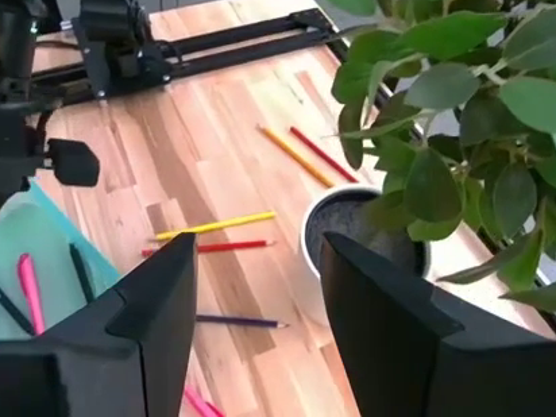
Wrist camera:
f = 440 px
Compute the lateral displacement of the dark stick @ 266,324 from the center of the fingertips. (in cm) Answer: 4.0 cm to the right
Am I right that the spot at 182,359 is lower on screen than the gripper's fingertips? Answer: yes
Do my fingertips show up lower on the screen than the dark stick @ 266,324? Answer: no
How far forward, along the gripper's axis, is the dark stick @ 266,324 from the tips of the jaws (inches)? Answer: 12.7 in
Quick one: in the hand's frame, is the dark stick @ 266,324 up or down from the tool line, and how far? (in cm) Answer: 28.8 cm down
